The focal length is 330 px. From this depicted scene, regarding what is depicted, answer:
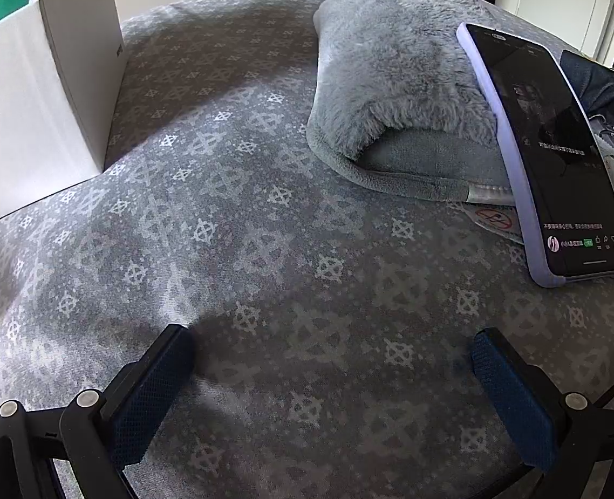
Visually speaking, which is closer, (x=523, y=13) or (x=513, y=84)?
(x=513, y=84)

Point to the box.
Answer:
[6,110]

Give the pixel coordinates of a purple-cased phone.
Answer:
[556,148]

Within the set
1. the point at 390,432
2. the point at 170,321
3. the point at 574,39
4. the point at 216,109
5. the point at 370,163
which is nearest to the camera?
the point at 390,432

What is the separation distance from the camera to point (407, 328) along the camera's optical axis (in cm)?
11.7

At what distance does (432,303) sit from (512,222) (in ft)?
0.223

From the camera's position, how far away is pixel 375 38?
17.1 cm

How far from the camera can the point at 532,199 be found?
0.390ft

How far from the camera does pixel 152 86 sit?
0.719 ft

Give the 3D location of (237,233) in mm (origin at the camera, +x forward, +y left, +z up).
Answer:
(142, 30, 7)

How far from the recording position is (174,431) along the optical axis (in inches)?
3.80

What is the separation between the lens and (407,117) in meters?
0.136

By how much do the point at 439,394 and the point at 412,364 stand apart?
0.050 feet

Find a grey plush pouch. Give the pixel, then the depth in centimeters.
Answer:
(394, 94), 14.0 centimeters

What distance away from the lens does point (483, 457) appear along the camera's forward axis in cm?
8.6

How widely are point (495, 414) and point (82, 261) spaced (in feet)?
0.619

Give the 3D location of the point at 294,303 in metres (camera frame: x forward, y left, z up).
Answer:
(0.125, 0.005, -0.021)

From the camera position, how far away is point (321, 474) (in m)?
0.089

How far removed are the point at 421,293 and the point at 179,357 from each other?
9.4 centimetres

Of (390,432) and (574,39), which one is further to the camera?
(574,39)
